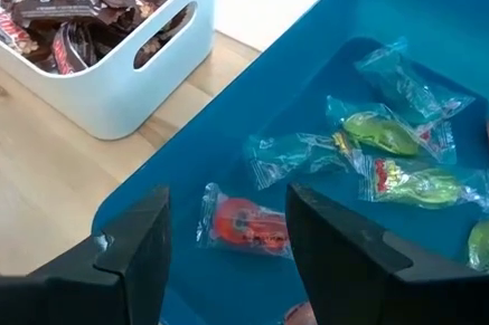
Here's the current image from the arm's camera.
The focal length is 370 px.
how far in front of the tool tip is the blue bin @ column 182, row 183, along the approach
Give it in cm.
8.7 cm.
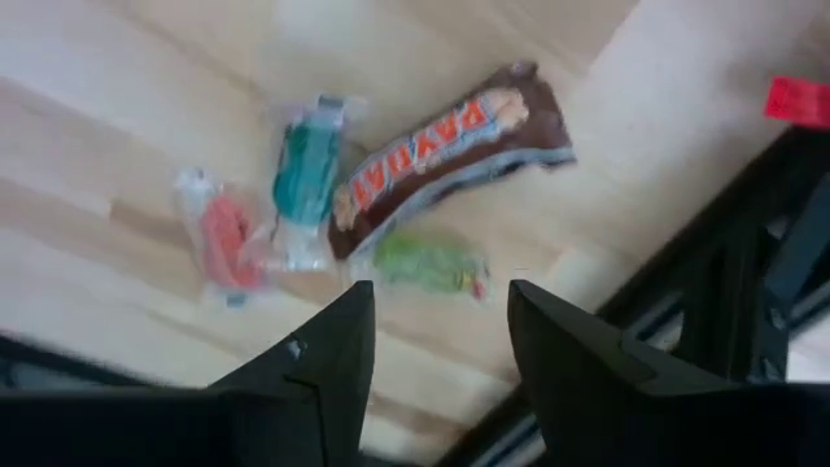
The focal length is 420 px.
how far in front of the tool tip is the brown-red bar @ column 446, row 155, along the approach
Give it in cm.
3.9 cm.
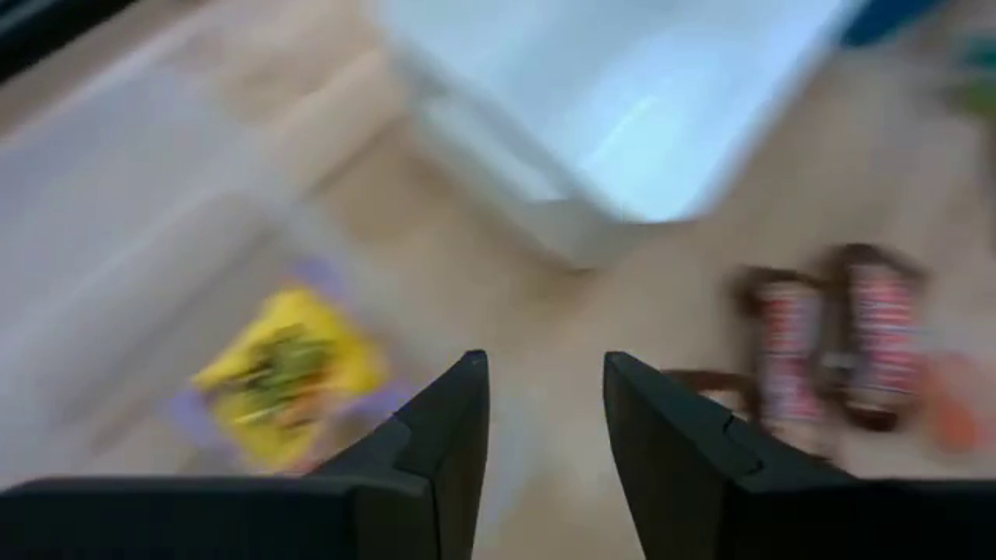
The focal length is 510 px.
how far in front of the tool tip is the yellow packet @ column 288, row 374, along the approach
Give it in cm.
6.4 cm.
